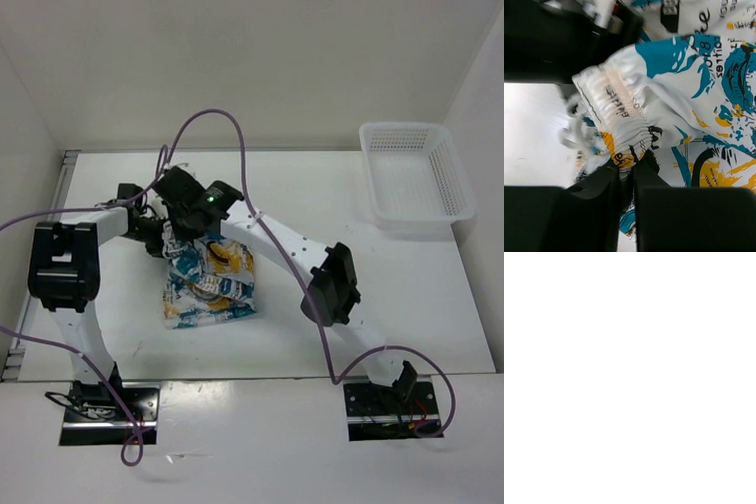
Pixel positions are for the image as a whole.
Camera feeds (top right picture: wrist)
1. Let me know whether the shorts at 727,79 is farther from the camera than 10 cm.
Yes
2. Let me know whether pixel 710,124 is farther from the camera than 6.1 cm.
Yes
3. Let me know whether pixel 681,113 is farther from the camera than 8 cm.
Yes
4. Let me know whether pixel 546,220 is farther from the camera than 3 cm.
Yes
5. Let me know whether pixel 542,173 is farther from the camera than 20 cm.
Yes
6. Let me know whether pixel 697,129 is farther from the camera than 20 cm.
No
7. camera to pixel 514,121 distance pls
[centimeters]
Approximately 31.8 cm
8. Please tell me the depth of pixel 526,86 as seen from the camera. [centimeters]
Approximately 29.9 cm
